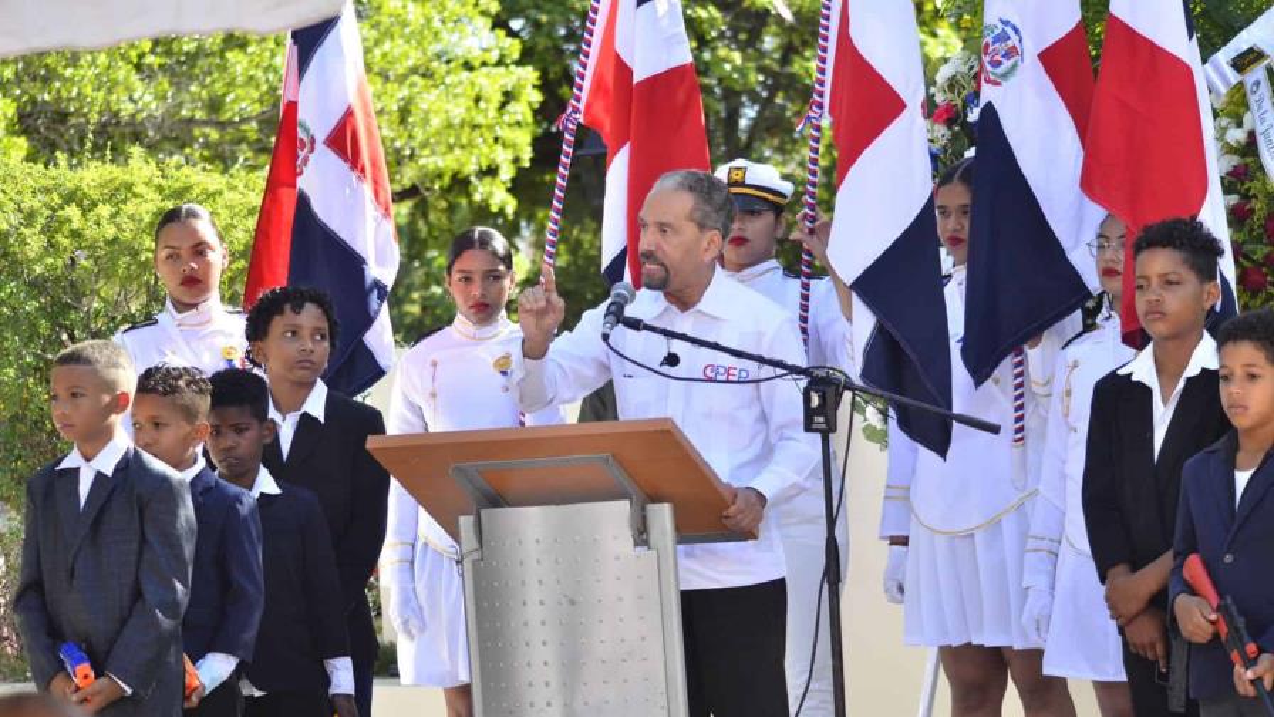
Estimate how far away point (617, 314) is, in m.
10.875
